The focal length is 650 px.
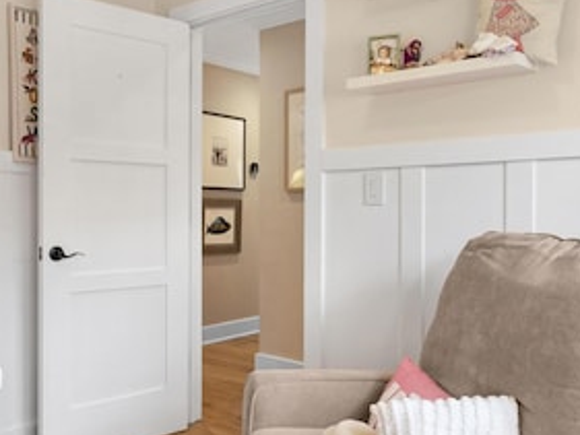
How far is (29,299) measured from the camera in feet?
8.94

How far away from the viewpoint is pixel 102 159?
2.77 meters

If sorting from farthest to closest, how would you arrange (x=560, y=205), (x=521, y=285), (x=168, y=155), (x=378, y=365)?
(x=168, y=155) > (x=378, y=365) > (x=560, y=205) > (x=521, y=285)

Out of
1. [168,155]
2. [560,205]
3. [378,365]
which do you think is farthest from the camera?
[168,155]

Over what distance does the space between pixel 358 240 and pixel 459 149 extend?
0.50 m

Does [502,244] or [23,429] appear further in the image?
[23,429]

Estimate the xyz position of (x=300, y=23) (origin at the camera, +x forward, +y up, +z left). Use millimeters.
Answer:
(4334, 1239, -49)

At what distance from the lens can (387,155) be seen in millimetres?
2461

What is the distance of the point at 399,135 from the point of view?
246 cm

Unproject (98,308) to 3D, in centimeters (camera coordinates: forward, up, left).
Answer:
(275, -40, 84)

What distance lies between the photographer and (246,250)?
18.8ft

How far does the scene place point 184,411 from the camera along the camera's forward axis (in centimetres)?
311

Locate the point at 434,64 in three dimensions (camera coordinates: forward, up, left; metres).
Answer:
(2.24, 0.49, -0.46)

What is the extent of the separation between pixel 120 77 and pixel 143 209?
589mm

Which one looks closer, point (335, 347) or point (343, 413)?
point (343, 413)

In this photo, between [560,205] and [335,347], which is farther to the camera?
[335,347]

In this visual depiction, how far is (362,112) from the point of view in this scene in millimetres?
2567

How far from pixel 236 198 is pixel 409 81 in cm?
348

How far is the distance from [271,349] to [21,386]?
1721mm

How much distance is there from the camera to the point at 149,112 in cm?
298

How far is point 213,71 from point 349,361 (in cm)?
351

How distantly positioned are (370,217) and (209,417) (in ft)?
4.94

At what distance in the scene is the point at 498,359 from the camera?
154 centimetres
